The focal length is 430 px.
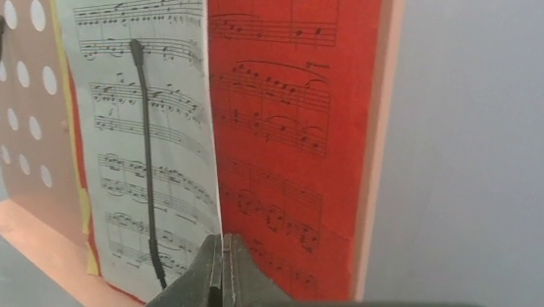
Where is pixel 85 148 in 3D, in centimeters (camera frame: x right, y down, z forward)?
(-11.2, -0.3, 24.7)

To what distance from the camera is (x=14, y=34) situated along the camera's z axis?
30.1 centimetres

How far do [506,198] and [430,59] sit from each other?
0.185m

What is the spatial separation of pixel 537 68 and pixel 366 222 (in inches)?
15.01

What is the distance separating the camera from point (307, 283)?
174 millimetres

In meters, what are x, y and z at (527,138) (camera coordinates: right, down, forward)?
(0.264, -0.014, 0.470)

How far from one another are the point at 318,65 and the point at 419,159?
471 mm

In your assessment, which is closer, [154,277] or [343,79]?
[343,79]

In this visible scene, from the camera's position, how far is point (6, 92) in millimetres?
340

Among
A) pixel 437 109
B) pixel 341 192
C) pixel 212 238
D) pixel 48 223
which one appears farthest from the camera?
pixel 437 109

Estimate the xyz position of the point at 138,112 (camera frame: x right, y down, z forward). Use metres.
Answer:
(-0.067, -0.021, 0.211)

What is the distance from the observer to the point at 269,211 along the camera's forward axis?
18.1 centimetres

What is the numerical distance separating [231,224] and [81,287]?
0.573 ft

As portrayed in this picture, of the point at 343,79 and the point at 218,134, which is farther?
the point at 218,134

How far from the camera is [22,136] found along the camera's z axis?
1.138 ft

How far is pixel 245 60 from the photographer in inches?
6.86

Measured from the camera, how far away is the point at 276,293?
0.289 ft

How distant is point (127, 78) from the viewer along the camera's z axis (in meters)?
0.211

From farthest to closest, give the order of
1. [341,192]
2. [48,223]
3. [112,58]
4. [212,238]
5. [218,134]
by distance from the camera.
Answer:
[48,223] > [112,58] > [218,134] > [341,192] > [212,238]

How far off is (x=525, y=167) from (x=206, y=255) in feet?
1.515

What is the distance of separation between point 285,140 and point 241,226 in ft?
0.166

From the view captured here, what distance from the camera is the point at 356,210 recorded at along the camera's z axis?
0.503ft
